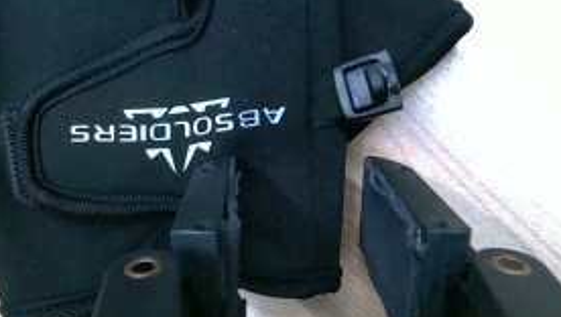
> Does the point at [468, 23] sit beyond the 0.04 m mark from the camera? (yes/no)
yes
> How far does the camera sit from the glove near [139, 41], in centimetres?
9.3 cm
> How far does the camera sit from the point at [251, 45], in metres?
0.106 m
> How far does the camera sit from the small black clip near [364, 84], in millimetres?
90 mm
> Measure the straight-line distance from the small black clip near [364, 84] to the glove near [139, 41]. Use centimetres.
4.8 cm
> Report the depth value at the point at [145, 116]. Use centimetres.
9.5 cm
